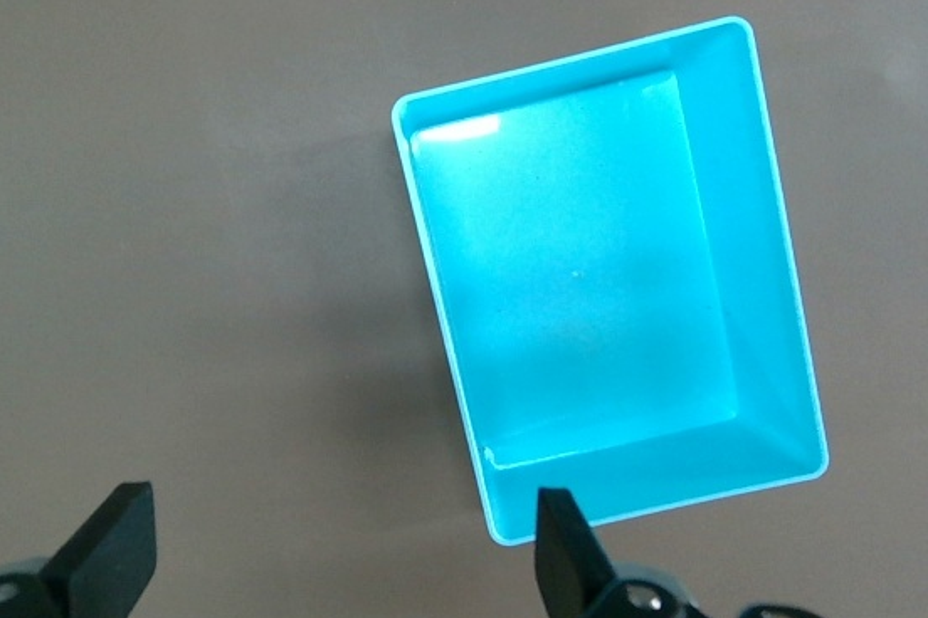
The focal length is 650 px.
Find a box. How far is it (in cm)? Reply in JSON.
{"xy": [592, 282], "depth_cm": 53.4}
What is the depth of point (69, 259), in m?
0.55
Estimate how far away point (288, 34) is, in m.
0.53
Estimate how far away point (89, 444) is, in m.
0.56
